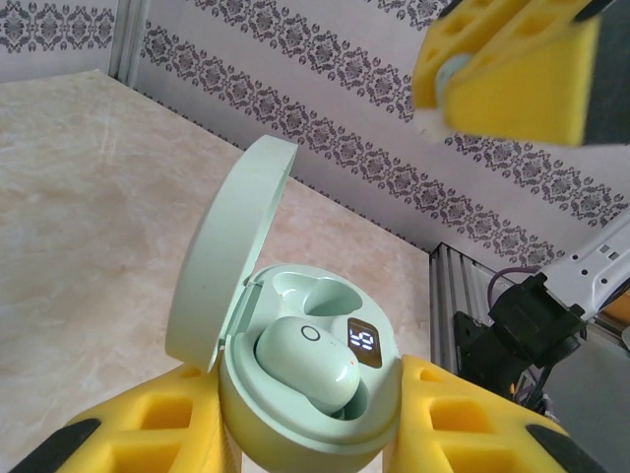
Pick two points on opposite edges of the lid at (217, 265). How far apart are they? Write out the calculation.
Physical size ≈ 5.0 cm
Endpoints: (180, 359), (269, 136)
Apparent size = √((269 - 180)² + (359 - 136)²) = 240 px
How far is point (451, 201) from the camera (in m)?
0.730
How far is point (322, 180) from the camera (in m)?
0.779
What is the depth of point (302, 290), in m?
0.106
